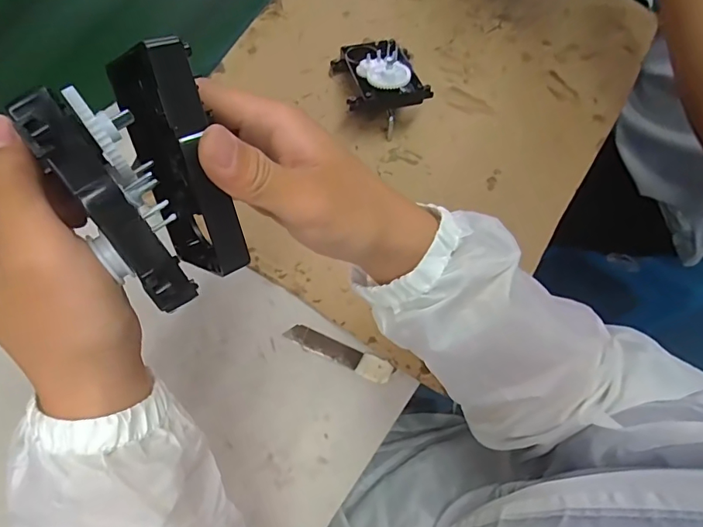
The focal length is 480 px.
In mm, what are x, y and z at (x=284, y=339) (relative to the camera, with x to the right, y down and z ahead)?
(-60, 68, 425)

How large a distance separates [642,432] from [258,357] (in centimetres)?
28.3

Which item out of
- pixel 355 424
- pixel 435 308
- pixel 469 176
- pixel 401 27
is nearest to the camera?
pixel 435 308

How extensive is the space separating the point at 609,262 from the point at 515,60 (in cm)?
45.2

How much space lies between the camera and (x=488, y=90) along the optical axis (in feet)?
1.757

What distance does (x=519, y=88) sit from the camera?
54.2cm

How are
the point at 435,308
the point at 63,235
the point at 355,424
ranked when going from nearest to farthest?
the point at 63,235 < the point at 435,308 < the point at 355,424

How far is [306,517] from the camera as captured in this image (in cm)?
38.3

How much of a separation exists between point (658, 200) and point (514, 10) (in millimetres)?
319

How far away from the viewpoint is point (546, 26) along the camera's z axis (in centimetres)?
58.1

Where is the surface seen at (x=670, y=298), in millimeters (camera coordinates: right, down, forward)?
(522, 58, 832)

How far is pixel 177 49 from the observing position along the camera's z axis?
187 millimetres

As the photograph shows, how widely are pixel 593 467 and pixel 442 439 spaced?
0.234 meters

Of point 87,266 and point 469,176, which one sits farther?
point 469,176

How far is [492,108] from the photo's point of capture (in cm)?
53.0

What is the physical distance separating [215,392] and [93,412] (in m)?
0.209

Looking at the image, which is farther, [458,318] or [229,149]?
[458,318]

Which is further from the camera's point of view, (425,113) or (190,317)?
(425,113)

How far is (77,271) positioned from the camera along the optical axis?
0.584ft

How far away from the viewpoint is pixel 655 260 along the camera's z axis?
31.18 inches

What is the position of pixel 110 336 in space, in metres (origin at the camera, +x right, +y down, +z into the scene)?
(-0.101, 0.031, 0.194)

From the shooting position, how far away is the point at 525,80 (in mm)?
547

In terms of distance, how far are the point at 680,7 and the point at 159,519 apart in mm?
559
